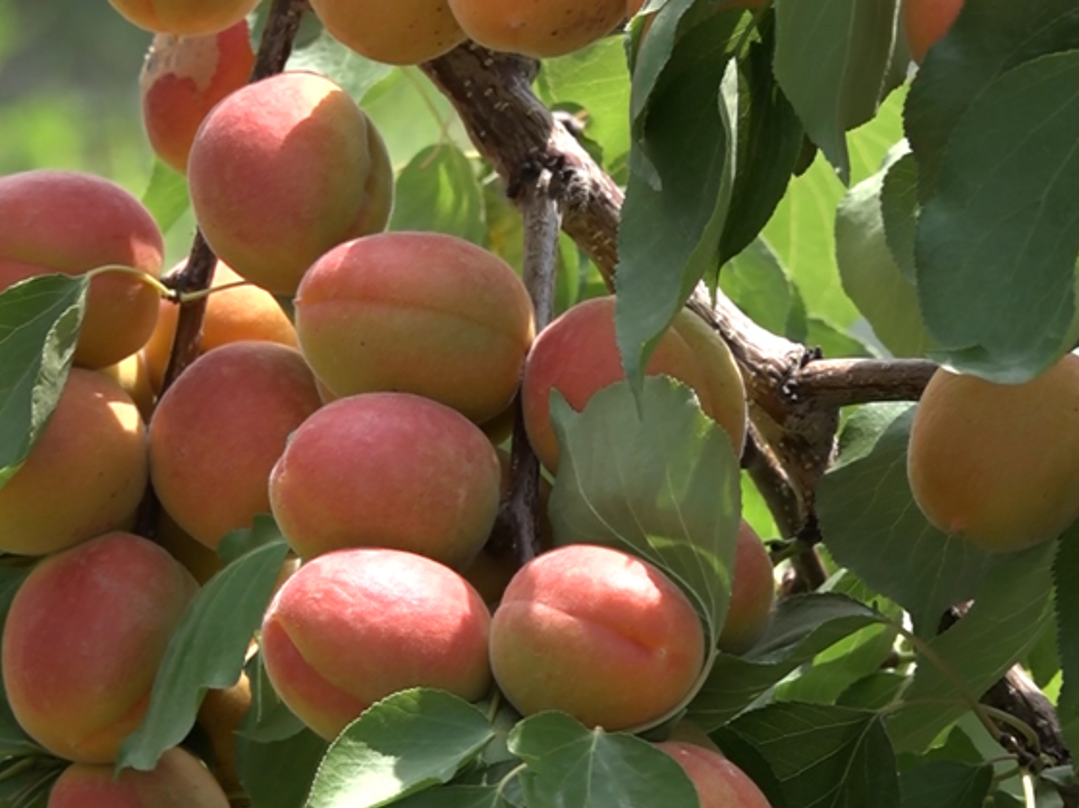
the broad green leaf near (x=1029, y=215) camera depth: 50.3 centimetres.
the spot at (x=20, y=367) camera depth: 63.1 centimetres.
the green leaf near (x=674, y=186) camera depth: 53.5 centimetres.
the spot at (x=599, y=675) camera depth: 52.9 centimetres.
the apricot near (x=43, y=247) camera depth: 66.5 centimetres.
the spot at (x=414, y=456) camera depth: 56.4 centimetres.
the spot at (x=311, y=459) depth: 56.5 centimetres.
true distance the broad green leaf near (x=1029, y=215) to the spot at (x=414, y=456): 13.5 centimetres.
